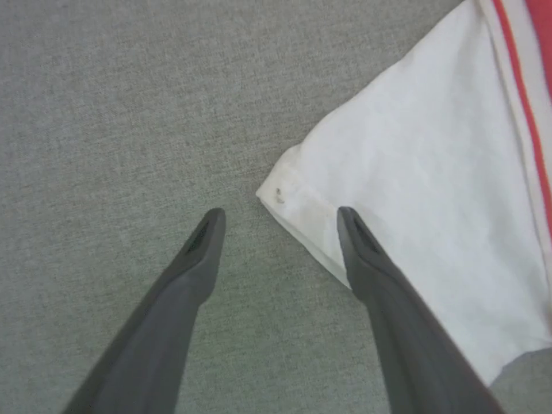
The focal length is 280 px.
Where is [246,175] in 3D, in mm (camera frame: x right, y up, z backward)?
(-13, 14, -121)

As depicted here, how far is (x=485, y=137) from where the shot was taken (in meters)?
0.114

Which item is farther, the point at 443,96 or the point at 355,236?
the point at 443,96

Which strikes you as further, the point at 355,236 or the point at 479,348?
the point at 479,348

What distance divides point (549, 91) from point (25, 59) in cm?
23.7

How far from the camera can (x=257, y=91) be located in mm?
120

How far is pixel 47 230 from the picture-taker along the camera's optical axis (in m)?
0.127

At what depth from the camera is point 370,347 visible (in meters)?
0.125

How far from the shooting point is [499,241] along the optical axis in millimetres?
116

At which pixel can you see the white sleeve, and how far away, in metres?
(420, 190), 0.116 metres

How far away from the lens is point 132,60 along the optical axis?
12.2cm

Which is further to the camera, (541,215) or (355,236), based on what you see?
(541,215)

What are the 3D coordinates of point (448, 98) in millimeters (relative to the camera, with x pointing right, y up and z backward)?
(72, 45, -114)

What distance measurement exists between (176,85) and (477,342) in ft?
0.559

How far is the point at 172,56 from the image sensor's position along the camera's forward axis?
12.1 cm

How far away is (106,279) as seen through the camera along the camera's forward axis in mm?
127

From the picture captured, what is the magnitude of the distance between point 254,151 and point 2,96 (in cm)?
12.9

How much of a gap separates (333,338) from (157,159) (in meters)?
0.111
